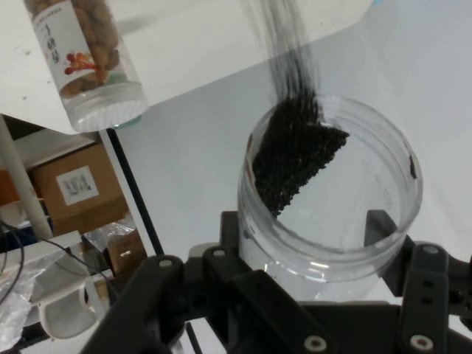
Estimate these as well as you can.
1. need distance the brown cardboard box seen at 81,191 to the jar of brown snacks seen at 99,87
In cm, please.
roughly 110 centimetres
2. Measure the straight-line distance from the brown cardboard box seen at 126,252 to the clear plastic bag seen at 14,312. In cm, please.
roughly 47 centimetres
